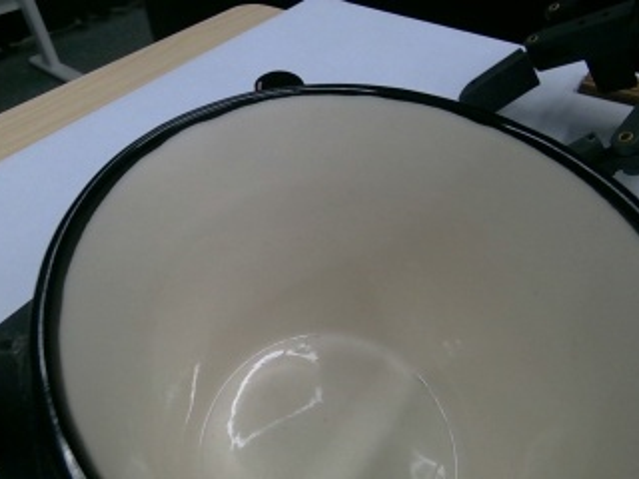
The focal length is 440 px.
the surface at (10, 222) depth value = 19 cm
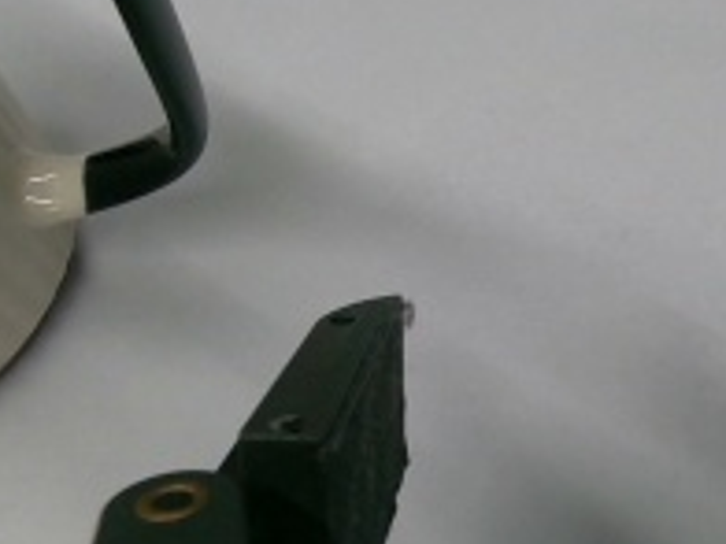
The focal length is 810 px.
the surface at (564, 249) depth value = 16 cm
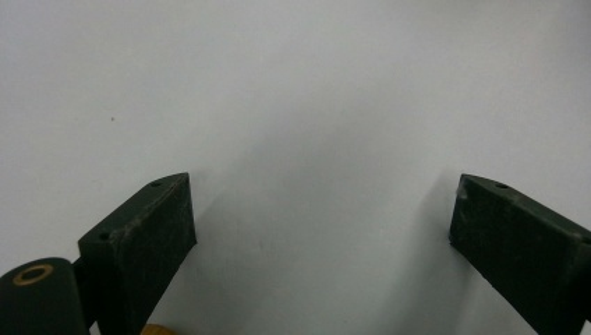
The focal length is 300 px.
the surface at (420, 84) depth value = 12 cm
